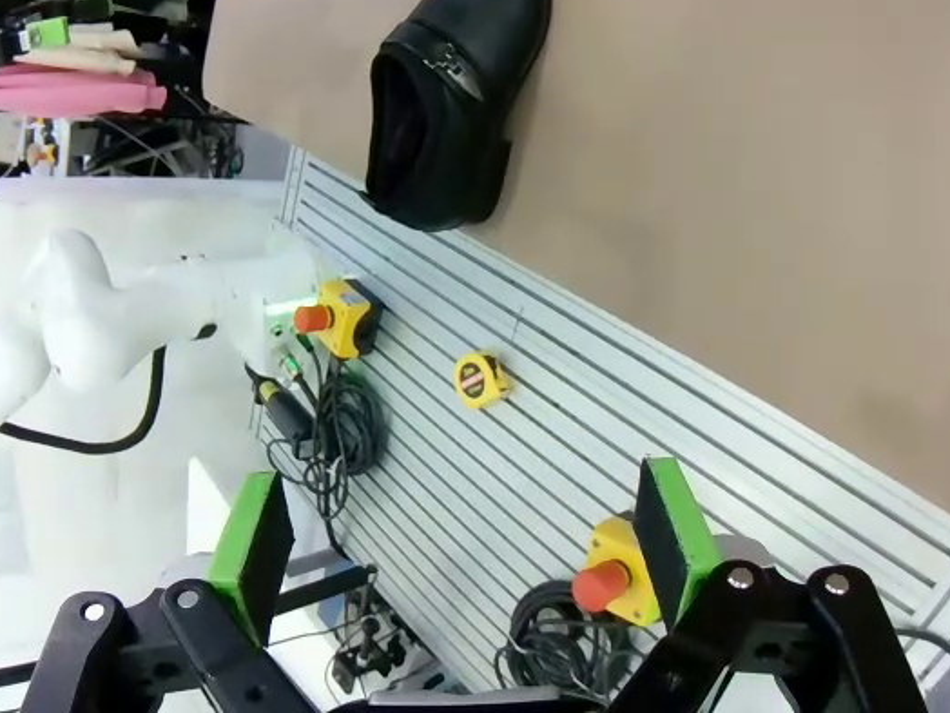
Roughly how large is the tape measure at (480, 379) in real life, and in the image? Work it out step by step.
Real size ≈ 5.8 cm
Edges: (466, 355), (492, 401)
Apparent size = √((492 − 466)² + (401 − 355)²) = 53 px
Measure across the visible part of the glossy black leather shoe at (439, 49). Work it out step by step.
Real size ≈ 10.2 cm
Edges: (390, 35), (526, 74)
Apparent size = √((526 − 390)² + (74 − 35)²) = 141 px
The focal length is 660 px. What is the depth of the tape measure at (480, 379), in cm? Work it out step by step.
Distance = focal length × real size / apparent size = 660 × 5.8 / 53 = 72.2 cm
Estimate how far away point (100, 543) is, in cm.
211.7
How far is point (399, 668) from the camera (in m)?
0.86
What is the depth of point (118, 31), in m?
1.53
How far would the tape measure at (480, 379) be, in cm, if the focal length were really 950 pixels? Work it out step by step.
Distance = focal length × real size / apparent size = 950 × 5.8 / 53 = 104.0 cm
